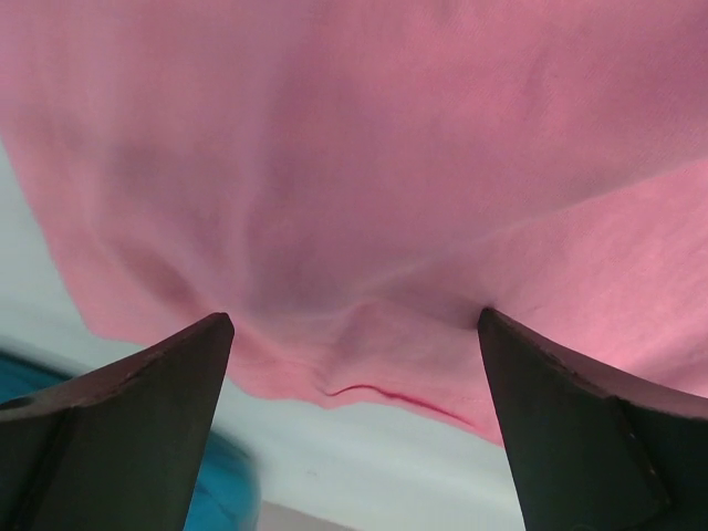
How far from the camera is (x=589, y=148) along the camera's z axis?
0.10m

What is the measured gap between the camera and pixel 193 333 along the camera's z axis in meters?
0.12

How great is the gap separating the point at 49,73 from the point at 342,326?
122 millimetres

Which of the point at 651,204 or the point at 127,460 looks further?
the point at 651,204

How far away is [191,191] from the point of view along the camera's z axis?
0.14 metres

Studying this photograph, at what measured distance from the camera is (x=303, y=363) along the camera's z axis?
194mm

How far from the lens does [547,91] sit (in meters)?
0.09

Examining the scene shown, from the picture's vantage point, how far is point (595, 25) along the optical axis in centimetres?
8.4

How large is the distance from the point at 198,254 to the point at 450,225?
0.09 meters

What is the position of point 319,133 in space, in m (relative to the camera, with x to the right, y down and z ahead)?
(-0.010, -0.036, 0.114)

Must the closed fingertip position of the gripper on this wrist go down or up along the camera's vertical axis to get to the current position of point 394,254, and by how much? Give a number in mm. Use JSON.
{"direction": "up", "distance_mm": 22}

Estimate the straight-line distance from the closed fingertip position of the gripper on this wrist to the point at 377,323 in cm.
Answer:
1.8

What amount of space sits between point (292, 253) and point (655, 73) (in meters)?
0.11

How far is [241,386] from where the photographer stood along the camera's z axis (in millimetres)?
216

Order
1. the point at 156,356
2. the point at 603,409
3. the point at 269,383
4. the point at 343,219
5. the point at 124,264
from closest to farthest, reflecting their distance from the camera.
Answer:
the point at 603,409 → the point at 156,356 → the point at 343,219 → the point at 124,264 → the point at 269,383

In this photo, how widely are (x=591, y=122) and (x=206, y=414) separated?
0.13 m

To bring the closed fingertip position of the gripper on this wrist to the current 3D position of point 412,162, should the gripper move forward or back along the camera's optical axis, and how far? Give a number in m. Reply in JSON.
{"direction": "back", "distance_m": 0.035}

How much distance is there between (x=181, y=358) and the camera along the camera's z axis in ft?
0.35

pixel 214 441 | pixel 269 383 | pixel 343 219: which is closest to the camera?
pixel 343 219

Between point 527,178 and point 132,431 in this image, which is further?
point 527,178

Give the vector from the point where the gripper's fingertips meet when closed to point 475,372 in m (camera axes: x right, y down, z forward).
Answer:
(0.049, 0.024, 0.023)

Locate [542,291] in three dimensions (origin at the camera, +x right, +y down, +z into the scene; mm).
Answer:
(58, 7, 135)

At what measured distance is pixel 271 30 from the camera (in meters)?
0.10

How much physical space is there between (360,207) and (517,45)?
0.190ft

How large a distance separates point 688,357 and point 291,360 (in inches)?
5.84

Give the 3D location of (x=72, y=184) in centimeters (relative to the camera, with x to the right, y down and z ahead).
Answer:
(-9.9, -2.9, 14.8)
